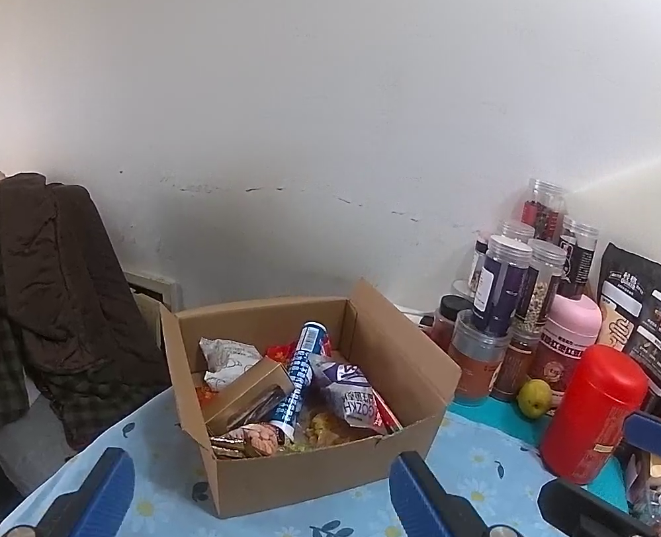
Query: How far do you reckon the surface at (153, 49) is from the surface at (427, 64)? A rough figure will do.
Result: About 64 centimetres.
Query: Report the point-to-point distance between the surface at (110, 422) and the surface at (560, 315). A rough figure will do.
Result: About 87 centimetres.
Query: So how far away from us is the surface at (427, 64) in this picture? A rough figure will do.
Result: About 62 centimetres.
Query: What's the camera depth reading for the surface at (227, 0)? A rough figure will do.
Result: About 72 centimetres.
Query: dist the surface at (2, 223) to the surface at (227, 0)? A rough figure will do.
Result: About 65 centimetres.
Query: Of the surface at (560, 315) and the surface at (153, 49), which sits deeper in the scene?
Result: The surface at (153, 49).
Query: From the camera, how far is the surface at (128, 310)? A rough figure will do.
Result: About 91 centimetres.
